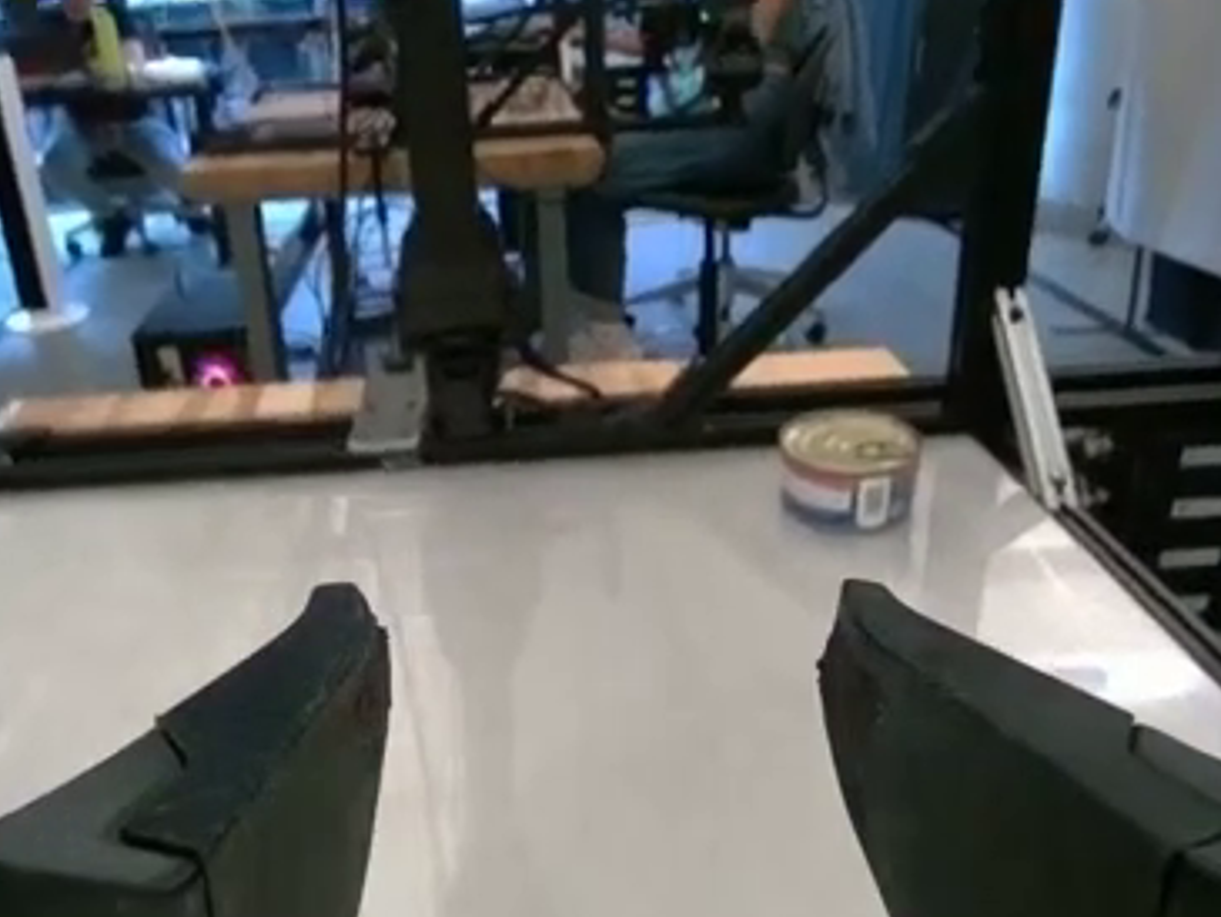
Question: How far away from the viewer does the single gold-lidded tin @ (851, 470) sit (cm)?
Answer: 64 cm.

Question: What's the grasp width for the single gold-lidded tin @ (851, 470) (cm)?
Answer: 8 cm.

